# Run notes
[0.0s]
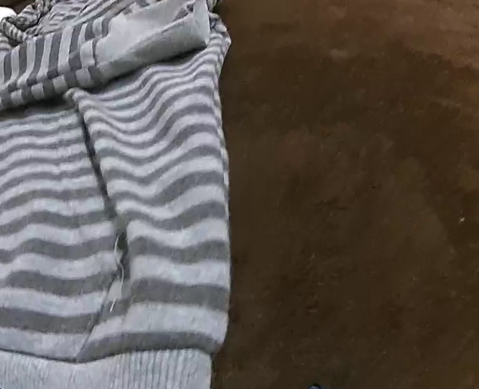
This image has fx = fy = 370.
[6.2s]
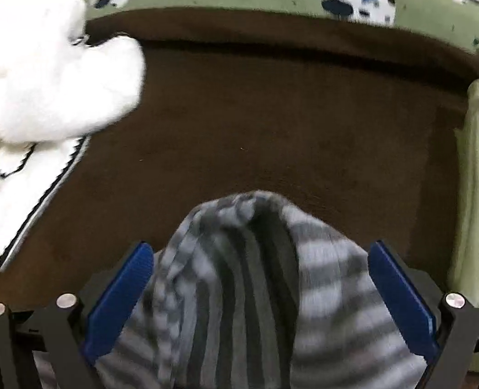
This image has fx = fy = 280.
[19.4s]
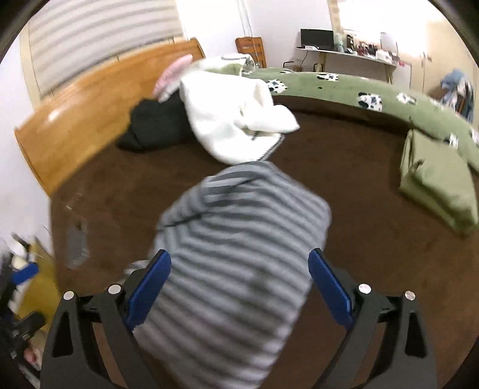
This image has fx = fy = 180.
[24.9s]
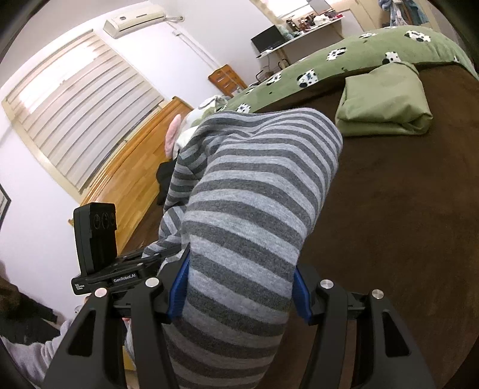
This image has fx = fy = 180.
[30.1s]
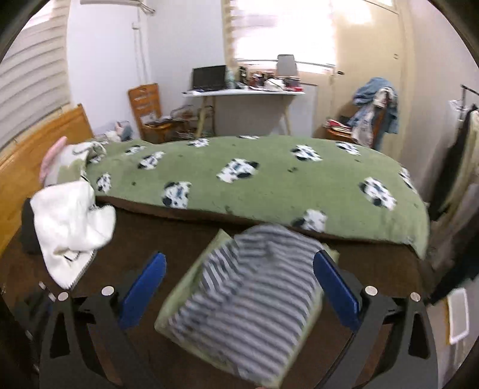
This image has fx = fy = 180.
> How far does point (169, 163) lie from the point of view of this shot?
0.583 metres
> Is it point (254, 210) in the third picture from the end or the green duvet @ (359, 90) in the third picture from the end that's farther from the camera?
The green duvet @ (359, 90) in the third picture from the end
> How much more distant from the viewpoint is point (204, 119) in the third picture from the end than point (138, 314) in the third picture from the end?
0.428 metres
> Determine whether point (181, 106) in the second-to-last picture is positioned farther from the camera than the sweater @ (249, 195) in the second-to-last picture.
Yes
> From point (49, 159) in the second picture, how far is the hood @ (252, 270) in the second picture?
0.251 metres
